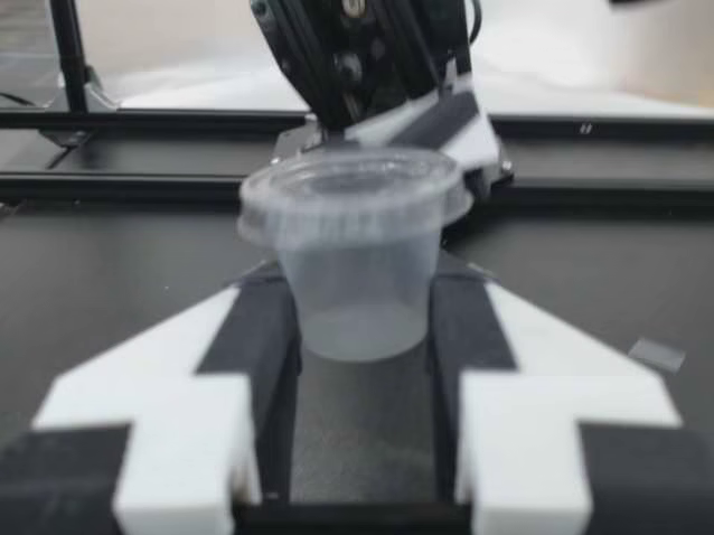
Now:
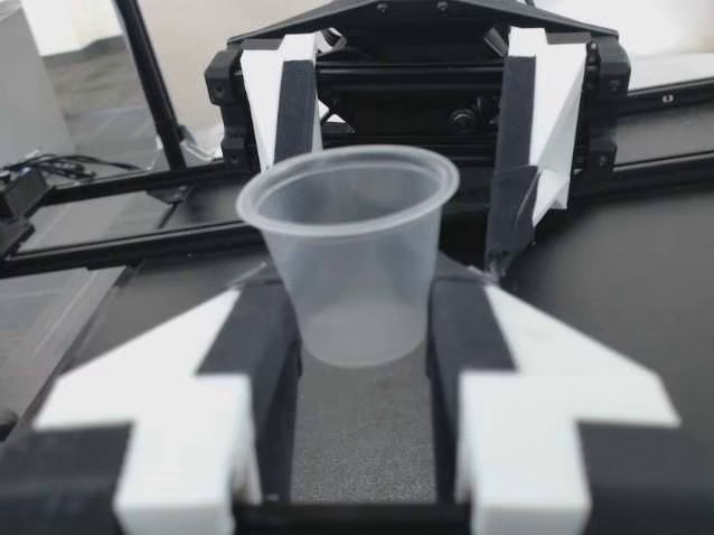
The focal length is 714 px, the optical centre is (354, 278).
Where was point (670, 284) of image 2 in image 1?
[573, 300]
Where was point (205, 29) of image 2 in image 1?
out of view
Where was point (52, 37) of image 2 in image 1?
out of view
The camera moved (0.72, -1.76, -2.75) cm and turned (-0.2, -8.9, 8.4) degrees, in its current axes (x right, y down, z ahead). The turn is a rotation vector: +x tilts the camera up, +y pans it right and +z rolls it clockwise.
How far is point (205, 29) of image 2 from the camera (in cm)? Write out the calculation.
Match in image 1: out of view, so can't triangulate
Estimated depth ≈ 79.0 cm
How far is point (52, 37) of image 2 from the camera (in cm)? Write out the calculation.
Match in image 1: out of view, so can't triangulate
Estimated depth ≈ 394.7 cm
